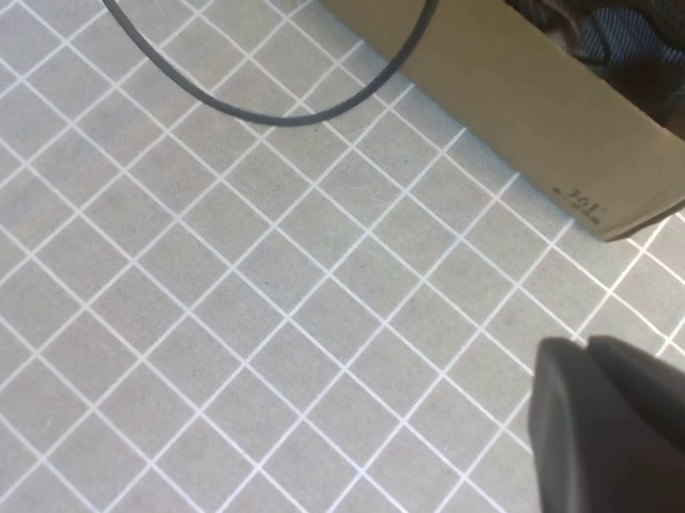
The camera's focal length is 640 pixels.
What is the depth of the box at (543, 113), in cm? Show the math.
Actual span ~ 17.6 cm
Edge pixels: (430, 25), (671, 213)
Apparent span = sqrt((671 - 430)**2 + (213 - 25)**2) = 306 px
Depth = focal length * actual span / apparent span = 640 * 17.6 / 306 = 36.8 cm
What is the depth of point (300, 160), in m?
0.43
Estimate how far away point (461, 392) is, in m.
0.40
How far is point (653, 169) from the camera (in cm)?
34.5
